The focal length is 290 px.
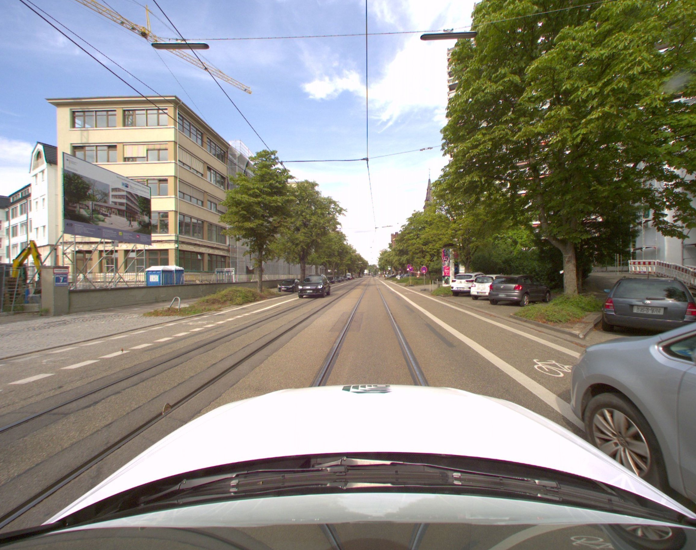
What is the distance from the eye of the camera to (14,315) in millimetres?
12536

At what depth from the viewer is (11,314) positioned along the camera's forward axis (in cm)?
1257

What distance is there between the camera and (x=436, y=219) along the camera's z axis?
74.5 feet

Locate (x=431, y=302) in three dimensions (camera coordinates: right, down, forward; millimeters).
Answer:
(4687, 1519, 16030)

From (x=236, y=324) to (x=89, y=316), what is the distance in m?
7.40

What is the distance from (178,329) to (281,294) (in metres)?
16.3

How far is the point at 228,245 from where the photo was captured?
46123mm

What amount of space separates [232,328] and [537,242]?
1835 cm

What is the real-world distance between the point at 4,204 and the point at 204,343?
98.3 m

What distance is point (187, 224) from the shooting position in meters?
42.8

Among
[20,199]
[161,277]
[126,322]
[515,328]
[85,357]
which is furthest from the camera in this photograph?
[20,199]

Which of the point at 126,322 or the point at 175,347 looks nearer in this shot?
the point at 175,347

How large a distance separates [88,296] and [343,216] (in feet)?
82.5

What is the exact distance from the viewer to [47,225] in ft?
138

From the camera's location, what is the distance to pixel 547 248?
17.6 m

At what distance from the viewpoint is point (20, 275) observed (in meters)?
13.1

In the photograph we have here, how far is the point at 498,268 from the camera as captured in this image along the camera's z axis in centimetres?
2655

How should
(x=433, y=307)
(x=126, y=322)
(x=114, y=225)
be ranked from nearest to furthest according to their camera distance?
(x=126, y=322) < (x=433, y=307) < (x=114, y=225)

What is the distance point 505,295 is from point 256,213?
55.4ft

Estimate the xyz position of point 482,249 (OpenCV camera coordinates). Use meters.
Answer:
(12.44, -2.30, 26.17)

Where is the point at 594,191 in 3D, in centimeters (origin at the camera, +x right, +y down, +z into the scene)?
(1053, -350, 1192)

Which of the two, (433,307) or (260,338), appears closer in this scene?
(260,338)

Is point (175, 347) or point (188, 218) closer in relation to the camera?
point (175, 347)
